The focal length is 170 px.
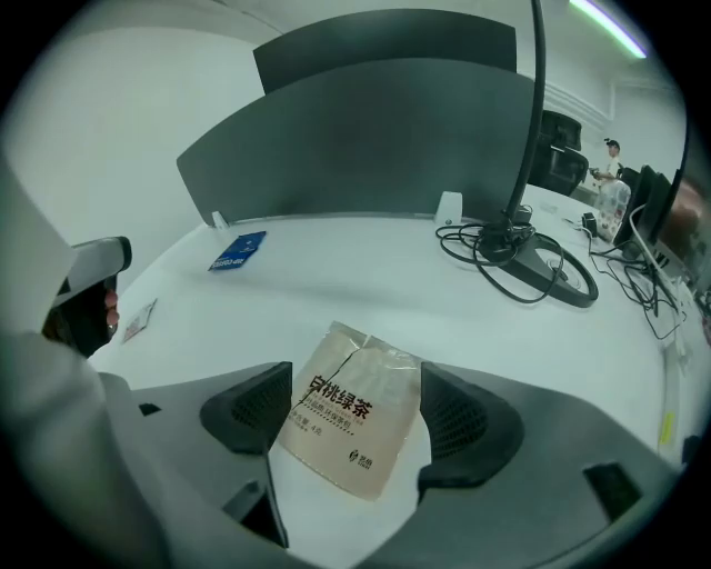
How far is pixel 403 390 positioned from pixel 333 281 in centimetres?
13.2

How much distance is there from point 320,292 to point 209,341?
14.0 cm

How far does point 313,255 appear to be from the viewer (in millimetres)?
238

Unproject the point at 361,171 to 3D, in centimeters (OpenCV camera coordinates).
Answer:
(1.4, -18.0, 24.8)

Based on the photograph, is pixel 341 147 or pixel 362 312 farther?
pixel 341 147

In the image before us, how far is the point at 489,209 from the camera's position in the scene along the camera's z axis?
0.223 metres

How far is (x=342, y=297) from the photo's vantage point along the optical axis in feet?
0.571

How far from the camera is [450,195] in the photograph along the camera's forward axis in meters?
0.225

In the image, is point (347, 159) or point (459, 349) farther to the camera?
point (347, 159)

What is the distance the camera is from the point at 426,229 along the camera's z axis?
258 mm

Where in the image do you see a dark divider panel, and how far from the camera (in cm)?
(366,133), 20.3 cm

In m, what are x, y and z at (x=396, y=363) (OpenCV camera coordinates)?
(0.033, 0.064, 0.119)

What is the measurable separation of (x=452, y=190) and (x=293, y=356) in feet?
1.021

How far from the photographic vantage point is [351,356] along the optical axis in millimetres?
127

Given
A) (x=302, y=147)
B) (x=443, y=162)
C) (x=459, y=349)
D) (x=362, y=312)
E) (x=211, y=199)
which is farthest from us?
(x=211, y=199)

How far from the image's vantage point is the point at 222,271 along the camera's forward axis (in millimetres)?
243

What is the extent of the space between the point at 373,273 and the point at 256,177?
32.7 cm

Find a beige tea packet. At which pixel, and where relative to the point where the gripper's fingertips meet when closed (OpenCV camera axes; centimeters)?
(353, 420), offset (0.7, 4.1, -1.4)

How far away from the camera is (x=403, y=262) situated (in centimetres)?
20.3
